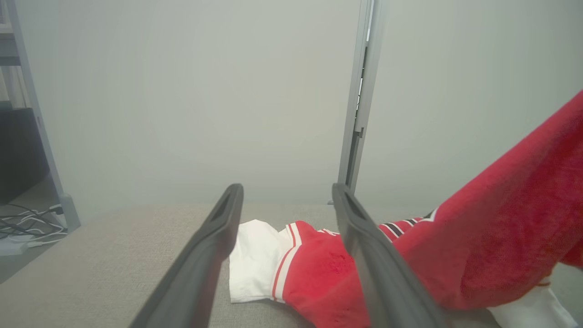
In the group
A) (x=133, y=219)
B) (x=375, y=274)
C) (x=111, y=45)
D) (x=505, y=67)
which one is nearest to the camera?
(x=375, y=274)

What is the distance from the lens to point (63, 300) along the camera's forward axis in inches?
9.53

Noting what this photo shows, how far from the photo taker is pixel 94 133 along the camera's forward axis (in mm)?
687

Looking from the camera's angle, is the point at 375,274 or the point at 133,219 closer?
the point at 375,274

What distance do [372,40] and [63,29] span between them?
87.4 centimetres

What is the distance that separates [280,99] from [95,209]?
2.517ft

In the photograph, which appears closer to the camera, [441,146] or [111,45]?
[111,45]

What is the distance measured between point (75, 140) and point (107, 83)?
0.227 meters

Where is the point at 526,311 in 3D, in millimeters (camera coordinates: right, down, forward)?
(276, 162, 245)

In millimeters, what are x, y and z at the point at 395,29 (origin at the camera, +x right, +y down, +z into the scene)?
(297, -414, 628)

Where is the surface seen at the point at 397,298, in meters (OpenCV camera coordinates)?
(0.026, 0.031, 0.055)

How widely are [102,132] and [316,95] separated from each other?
683 millimetres

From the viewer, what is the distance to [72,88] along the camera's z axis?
0.636 meters

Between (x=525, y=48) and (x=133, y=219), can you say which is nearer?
(x=133, y=219)

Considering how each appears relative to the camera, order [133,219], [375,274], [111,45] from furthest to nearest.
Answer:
[111,45] → [133,219] → [375,274]

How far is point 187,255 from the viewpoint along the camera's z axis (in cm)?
6.8

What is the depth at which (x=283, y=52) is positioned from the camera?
638mm

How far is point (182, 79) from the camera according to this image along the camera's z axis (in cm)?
64.8

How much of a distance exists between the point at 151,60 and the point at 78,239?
51.2 centimetres

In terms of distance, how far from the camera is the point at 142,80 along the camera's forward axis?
64.3 centimetres

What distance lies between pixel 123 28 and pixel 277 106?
0.472 meters

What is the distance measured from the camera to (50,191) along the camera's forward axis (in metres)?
1.316

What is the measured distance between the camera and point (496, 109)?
708 millimetres
